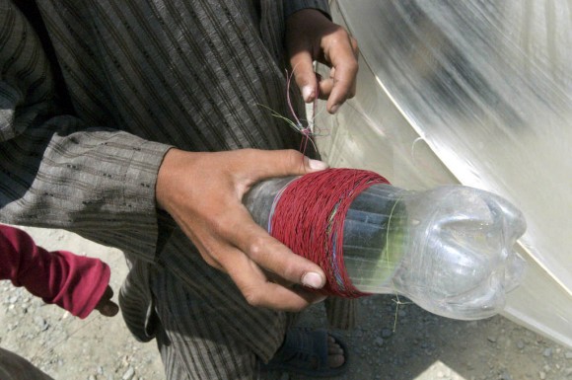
Does the plastic bottle seen at (425, 245) measure wider than 1.3 inches across? Reply YES or NO. YES
How much jaw opening does the red thread seen at (321, 220) require? about 3.2 inches
Depth of the cuff of sleeve seen at (143, 198) from the viewer? about 23.9 inches
